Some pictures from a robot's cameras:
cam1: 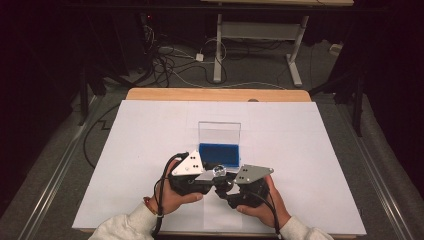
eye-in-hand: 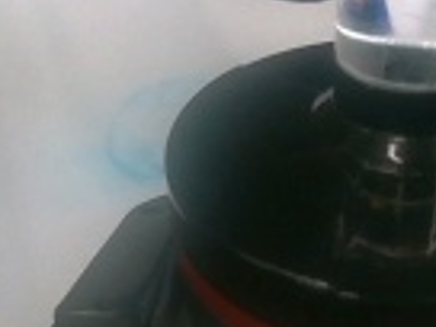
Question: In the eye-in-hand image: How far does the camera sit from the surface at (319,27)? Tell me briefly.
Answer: Estimated at 24.6 cm.

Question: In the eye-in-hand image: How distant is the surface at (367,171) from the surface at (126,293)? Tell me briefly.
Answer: About 2.8 cm apart.

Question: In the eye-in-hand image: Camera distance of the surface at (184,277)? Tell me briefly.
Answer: The surface at (184,277) sits about 8.4 cm away.

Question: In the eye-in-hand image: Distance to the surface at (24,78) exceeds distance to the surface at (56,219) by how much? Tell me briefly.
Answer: Depth difference is 4.1 cm.

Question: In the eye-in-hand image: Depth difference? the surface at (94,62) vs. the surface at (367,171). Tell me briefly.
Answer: by 17.0 cm

